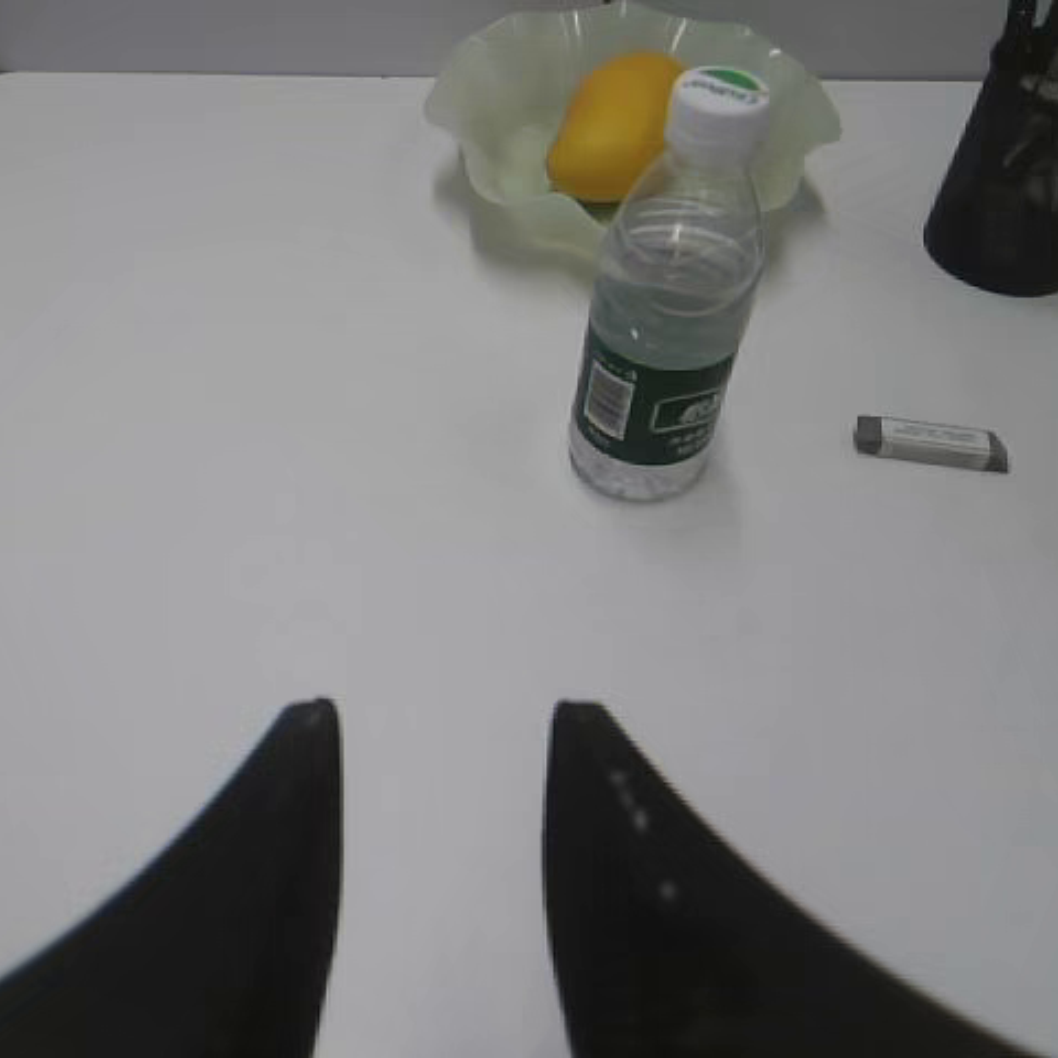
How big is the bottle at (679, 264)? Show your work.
Physical size ≈ 16.9 cm
Edge pixels: (616, 494), (733, 71)
Size in the image = √((733 - 616)² + (494 - 71)²) = 439 px
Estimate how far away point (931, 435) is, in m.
0.466
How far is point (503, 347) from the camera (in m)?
0.519
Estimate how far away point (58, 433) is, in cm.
48.0
